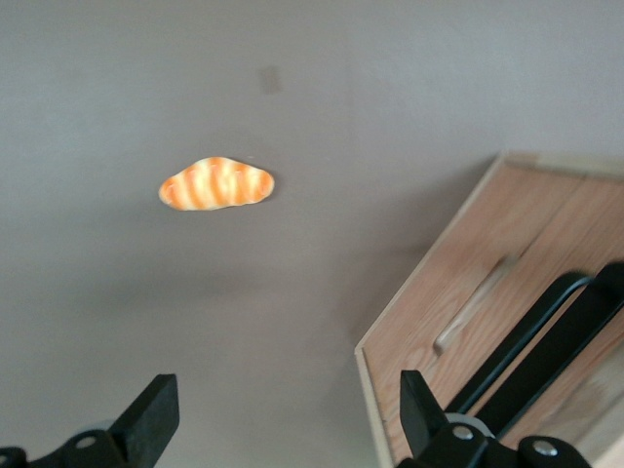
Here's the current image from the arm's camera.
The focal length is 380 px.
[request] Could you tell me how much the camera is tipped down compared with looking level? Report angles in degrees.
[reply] About 75 degrees
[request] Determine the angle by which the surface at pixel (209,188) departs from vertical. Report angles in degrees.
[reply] About 86 degrees
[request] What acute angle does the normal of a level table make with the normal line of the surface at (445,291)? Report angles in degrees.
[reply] About 89 degrees
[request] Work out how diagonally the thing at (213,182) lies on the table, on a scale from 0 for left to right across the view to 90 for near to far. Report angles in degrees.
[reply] About 0 degrees
